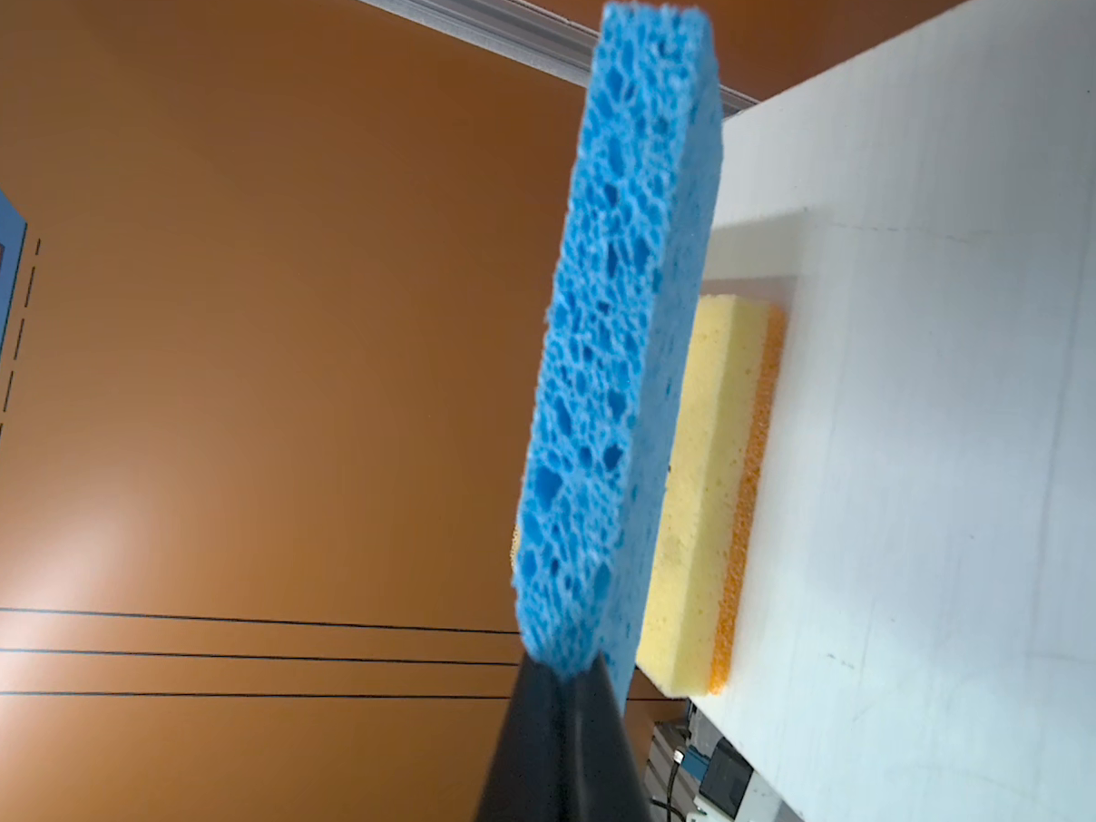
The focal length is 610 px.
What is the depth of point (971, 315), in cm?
13.7
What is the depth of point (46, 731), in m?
0.570
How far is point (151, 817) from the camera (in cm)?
60.4
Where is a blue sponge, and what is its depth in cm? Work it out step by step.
Position in the image: (628, 276)
Edge pixels: (559, 672), (674, 8)
Size in pixels = sqrt((674 - 559)^2 + (672 - 8)^2) = 674 px
Physical size ≈ 8.6 cm
Depth = focal length * physical size / size in pixels = 610 * 8.6 / 674 = 7.8 cm
